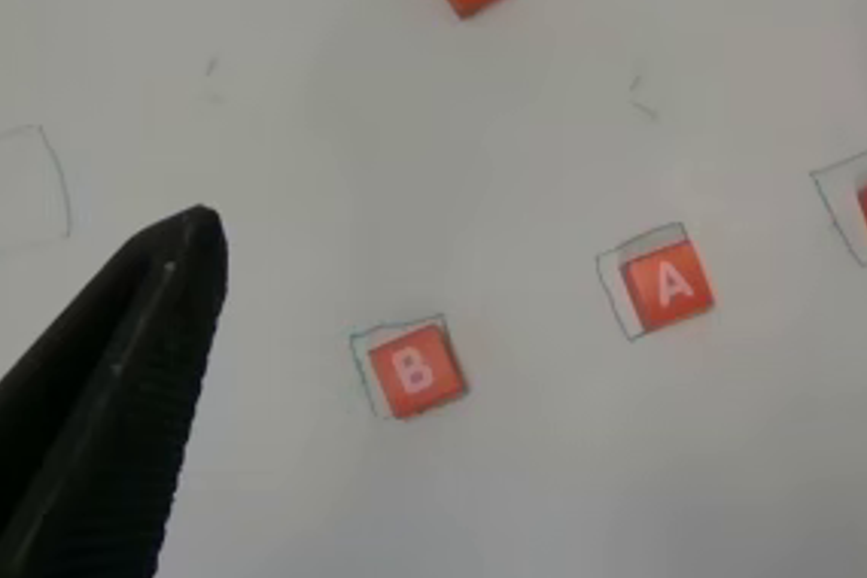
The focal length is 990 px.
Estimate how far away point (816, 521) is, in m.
0.42
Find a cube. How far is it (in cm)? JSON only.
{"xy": [667, 284], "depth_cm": 41.8}
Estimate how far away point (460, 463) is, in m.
0.41
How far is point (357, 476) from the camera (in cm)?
40.3
